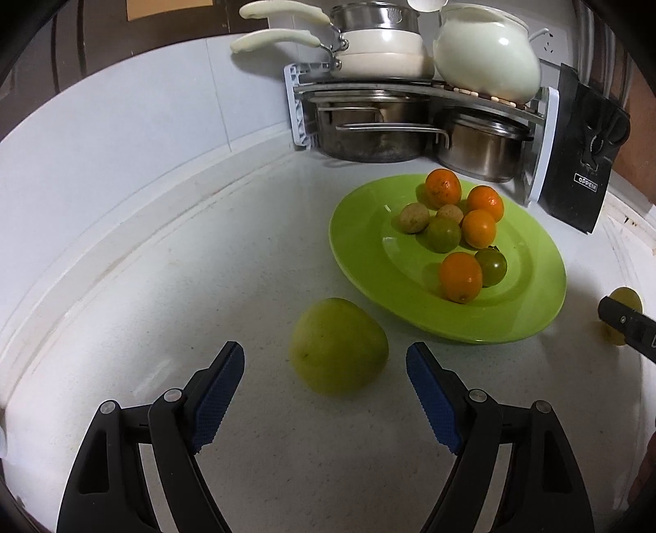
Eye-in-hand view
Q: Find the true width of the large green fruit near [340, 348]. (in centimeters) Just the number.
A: 4.5
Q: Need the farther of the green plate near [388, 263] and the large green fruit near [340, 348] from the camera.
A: green plate
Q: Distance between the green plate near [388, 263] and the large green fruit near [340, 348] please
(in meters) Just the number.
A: 0.097
